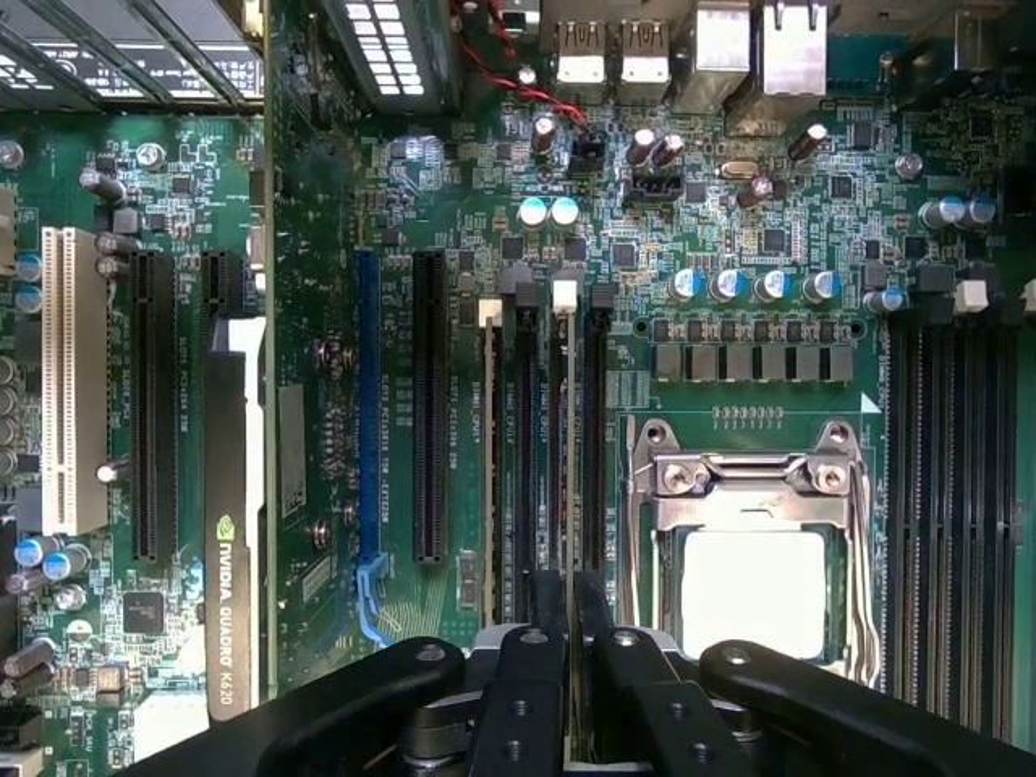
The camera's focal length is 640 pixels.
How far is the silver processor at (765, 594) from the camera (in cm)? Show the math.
True size ≈ 4.3 cm
Edge pixels: (680, 594), (824, 594)
Apparent size = 824 − 680 = 144 px
Distance from the camera = focal length × true size / apparent size = 640 × 4.3 / 144 = 19.1 cm
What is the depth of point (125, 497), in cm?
19.0
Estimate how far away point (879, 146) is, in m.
0.194
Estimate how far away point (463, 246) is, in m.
0.192
